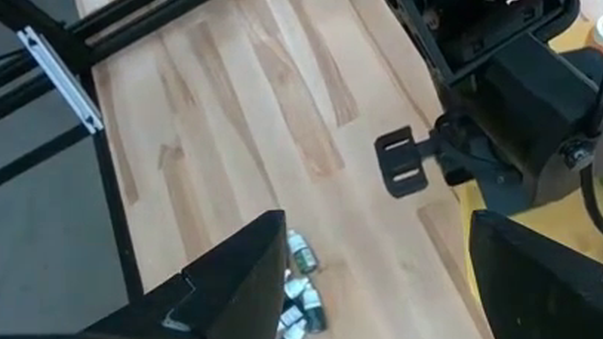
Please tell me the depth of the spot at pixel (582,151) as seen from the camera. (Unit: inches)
8.8 inches
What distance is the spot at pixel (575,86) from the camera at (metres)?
0.214 metres
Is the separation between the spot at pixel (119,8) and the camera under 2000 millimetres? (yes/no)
yes
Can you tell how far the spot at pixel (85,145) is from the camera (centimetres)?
179.9 centimetres
